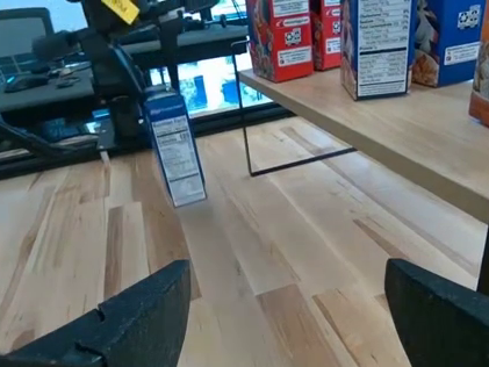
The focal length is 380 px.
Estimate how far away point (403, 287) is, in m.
0.094
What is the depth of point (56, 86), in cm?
108.6
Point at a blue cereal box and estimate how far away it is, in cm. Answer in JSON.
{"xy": [171, 131], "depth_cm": 38.9}
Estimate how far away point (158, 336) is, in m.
0.081
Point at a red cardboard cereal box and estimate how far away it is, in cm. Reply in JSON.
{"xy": [279, 16], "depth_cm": 35.6}
